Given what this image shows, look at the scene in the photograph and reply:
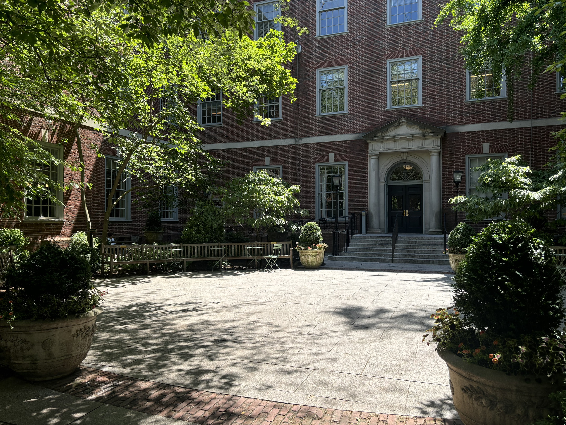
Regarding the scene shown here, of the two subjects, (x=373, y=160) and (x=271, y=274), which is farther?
(x=373, y=160)

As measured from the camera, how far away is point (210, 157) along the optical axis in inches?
688

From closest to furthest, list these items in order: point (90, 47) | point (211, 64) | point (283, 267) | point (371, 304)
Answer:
1. point (90, 47)
2. point (371, 304)
3. point (211, 64)
4. point (283, 267)

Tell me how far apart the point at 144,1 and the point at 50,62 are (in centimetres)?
188

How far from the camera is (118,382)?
388 centimetres

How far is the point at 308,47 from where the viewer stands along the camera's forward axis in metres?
19.1

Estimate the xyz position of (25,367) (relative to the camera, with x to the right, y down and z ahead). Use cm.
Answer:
(-262, 158, 382)

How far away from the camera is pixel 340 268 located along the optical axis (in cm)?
1281

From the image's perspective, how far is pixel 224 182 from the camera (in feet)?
65.4

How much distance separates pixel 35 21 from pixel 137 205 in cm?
1342

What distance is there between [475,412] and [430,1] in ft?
61.3

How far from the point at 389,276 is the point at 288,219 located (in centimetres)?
846

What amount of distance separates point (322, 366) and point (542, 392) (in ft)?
7.23

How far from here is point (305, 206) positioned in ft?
61.7

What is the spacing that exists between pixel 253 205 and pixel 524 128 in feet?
37.7

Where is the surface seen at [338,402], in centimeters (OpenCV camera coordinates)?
(50, 172, 341)

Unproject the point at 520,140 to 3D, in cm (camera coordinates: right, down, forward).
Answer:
(973, -294, 1538)

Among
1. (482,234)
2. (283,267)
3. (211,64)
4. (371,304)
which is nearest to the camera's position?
(482,234)

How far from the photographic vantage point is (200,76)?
11.8 metres

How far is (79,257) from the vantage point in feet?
14.1

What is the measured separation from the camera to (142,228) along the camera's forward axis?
1806 centimetres

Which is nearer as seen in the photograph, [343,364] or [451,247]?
[343,364]

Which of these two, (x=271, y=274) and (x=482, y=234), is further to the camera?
(x=271, y=274)
